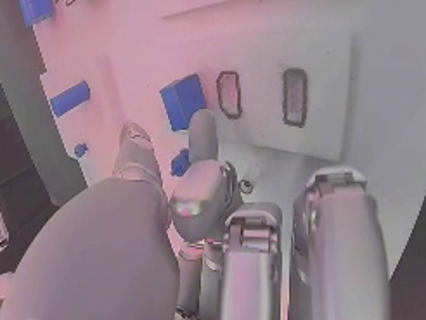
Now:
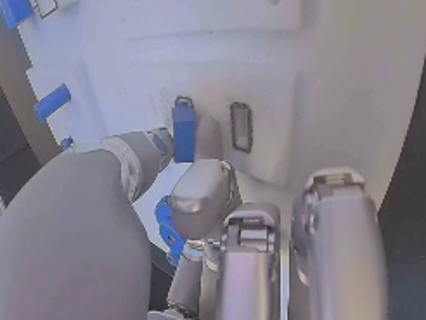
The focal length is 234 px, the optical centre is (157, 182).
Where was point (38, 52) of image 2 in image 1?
[55, 54]
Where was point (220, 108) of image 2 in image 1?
[272, 77]
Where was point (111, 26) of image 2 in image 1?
[146, 7]
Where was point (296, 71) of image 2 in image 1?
[350, 34]
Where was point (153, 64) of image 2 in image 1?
[193, 42]
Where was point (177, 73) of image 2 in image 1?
[222, 47]
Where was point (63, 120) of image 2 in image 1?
[78, 120]
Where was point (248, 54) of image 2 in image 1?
[300, 20]
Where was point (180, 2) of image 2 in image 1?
out of view
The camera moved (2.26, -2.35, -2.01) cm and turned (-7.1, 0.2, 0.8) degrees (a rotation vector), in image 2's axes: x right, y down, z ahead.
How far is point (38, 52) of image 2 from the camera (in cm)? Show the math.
In image 1: (55, 54)
Lens distortion: too large to triangulate
Depth ≈ 25.4 cm
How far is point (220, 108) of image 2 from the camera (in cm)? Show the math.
In image 1: (272, 77)
Lens distortion: too large to triangulate
Depth ≈ 12.0 cm
